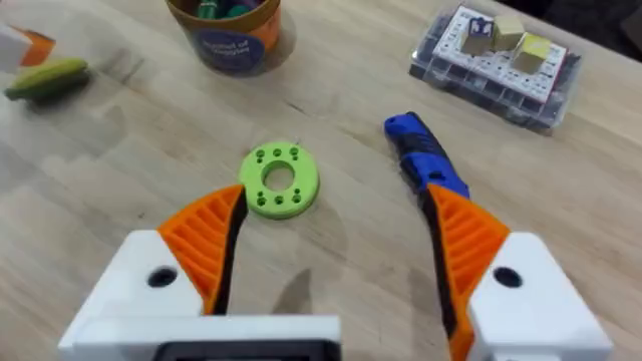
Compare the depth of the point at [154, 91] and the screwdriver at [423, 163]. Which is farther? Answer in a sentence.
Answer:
Out of the point at [154, 91] and the screwdriver at [423, 163], the one further from the camera is the point at [154, 91].
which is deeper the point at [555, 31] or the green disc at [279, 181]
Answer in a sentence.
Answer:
From the camera's viewpoint, the farther of the point at [555, 31] and the green disc at [279, 181] is the point at [555, 31].
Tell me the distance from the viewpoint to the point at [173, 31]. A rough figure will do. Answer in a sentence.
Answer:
The image puts the point at [173, 31] at a depth of 512 mm.
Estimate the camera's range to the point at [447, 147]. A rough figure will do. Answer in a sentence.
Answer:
The camera sees the point at [447, 147] at a depth of 453 mm.
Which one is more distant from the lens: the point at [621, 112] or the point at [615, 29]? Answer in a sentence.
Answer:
Depth comparison of the point at [621, 112] and the point at [615, 29]: the farther is the point at [615, 29].
